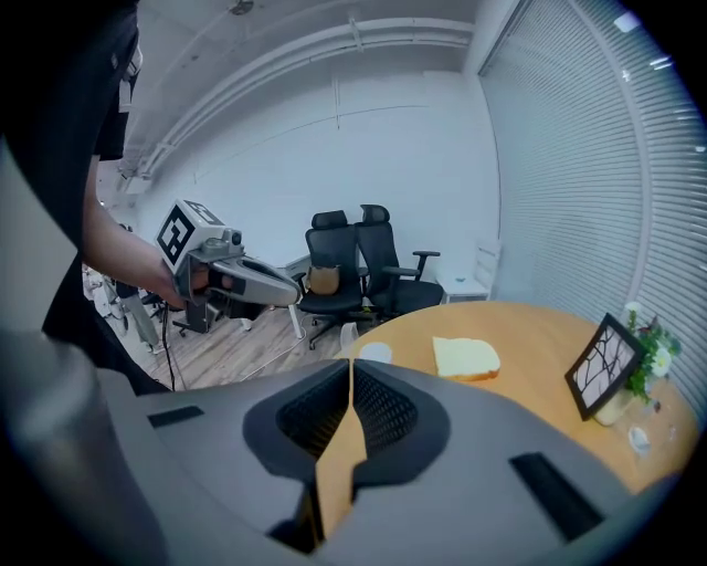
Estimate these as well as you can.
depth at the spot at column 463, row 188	1.2 m
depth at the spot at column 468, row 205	1.3 m
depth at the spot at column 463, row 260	1.5 m
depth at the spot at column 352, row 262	1.6 m
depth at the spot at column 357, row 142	1.3 m
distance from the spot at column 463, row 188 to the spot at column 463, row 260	0.7 m
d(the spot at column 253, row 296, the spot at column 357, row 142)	1.8 m
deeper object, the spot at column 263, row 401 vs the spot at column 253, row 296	the spot at column 253, row 296
